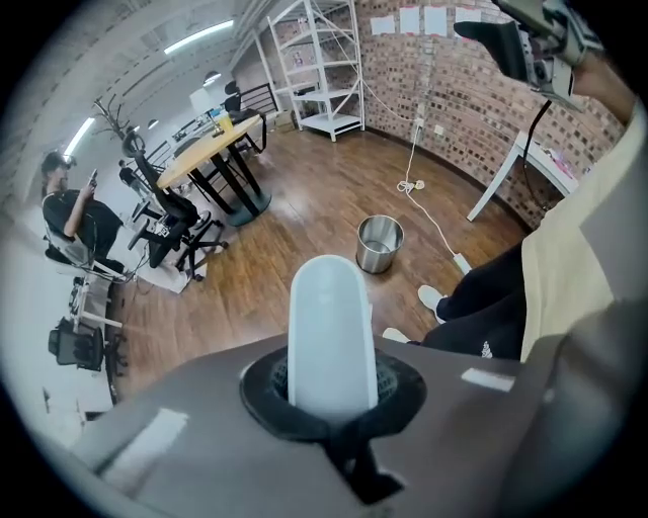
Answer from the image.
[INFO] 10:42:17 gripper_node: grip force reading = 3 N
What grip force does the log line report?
3 N
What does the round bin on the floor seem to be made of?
It seems to be made of shiny metal.
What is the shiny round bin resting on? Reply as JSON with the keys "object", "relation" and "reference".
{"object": "bin", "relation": "on", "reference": "floor"}
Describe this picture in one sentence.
A fisheye view of an office-like room with a wooden floor and a brick-patterned wall, with one person sitting on the left looking at a phone and another person standing close by on the right.
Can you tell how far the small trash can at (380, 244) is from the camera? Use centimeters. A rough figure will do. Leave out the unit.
101
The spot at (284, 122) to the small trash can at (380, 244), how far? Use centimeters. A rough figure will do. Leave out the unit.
283
